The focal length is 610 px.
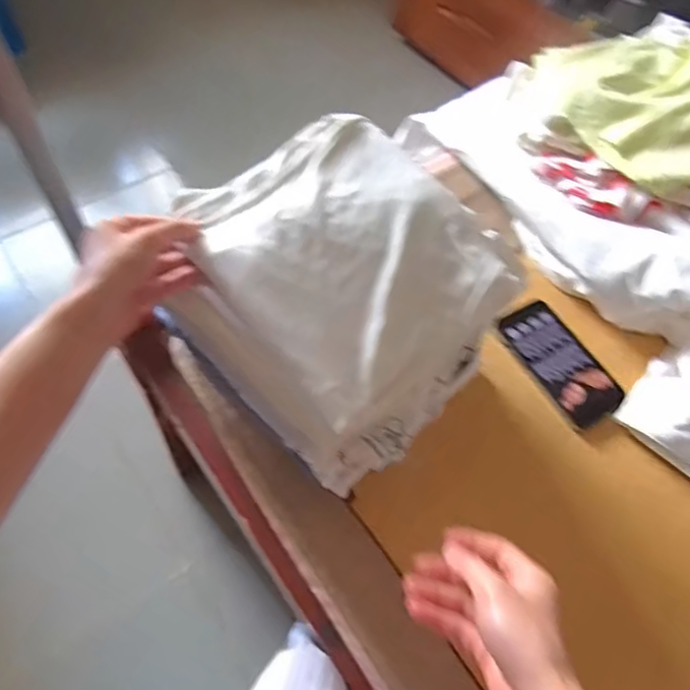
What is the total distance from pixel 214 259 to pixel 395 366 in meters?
0.157

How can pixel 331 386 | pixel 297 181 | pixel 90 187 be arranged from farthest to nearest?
pixel 90 187
pixel 297 181
pixel 331 386

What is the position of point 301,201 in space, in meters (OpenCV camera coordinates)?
(-0.035, -0.115, 0.487)

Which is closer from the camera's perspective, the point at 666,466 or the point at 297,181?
the point at 297,181

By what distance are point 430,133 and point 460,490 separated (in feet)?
1.578

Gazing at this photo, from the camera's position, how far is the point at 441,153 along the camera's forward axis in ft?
2.667

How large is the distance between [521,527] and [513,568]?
0.212 m

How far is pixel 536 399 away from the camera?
63.3 centimetres

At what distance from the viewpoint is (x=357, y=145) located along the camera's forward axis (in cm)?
51.4

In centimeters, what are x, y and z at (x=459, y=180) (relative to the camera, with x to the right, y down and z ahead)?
(14.9, -21.4, 79.3)

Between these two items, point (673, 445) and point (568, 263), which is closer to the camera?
point (673, 445)

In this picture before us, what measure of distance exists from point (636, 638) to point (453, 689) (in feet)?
0.584

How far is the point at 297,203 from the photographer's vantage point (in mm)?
486

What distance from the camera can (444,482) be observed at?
61.7 cm

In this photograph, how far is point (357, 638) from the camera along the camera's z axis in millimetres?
529

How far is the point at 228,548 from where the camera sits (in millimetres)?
974

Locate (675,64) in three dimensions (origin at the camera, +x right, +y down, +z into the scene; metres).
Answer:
(0.366, -0.311, 0.676)

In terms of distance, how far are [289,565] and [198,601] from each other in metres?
0.474

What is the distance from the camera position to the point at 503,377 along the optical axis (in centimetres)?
63.9

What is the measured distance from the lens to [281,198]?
0.490 metres

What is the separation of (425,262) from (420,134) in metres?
0.451

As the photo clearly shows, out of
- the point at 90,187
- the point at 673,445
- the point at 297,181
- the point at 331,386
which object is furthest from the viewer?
the point at 90,187

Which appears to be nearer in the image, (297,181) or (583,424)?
(297,181)
